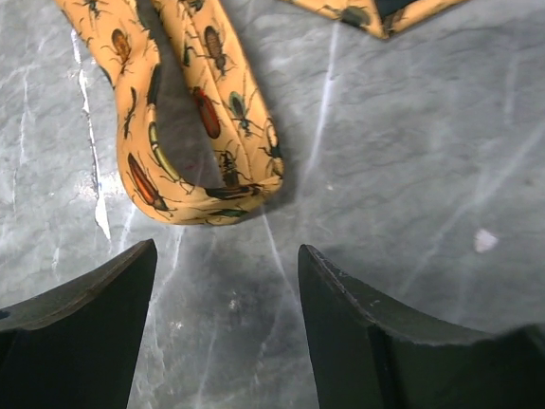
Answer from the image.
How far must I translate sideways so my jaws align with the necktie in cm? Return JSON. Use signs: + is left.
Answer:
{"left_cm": -6.6}
